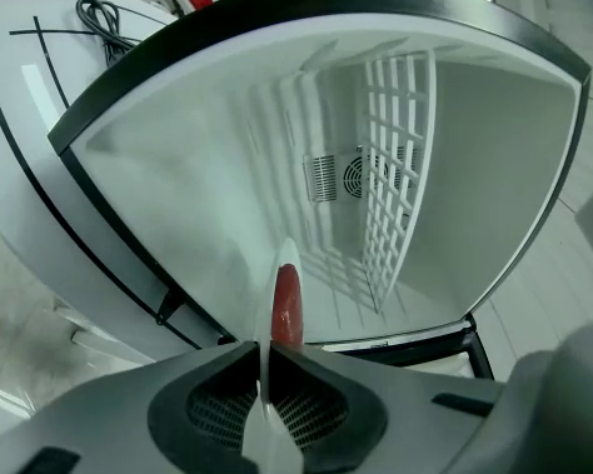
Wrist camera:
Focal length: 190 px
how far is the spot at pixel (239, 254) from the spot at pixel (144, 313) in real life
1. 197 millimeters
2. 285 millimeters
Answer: 1.
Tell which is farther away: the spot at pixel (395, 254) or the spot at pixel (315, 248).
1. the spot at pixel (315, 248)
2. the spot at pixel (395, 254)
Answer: 1.
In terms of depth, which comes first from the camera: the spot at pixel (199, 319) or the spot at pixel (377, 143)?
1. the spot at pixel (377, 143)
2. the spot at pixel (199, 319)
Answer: 1.
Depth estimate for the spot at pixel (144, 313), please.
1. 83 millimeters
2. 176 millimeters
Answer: 2.
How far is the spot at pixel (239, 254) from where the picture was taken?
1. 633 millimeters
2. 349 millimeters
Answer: 2.
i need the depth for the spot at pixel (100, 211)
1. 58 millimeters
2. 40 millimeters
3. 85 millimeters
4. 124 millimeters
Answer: 4.
